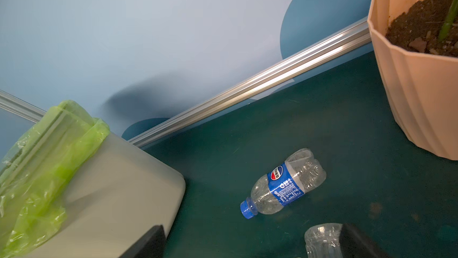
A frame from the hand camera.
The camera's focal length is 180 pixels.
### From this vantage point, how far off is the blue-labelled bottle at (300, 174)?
Somewhere near 28.1 centimetres.

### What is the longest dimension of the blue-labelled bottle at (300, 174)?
Estimated 15.5 centimetres.

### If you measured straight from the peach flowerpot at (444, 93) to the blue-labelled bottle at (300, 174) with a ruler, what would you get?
~18.1 centimetres

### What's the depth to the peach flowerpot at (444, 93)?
It's about 14.7 centimetres away.

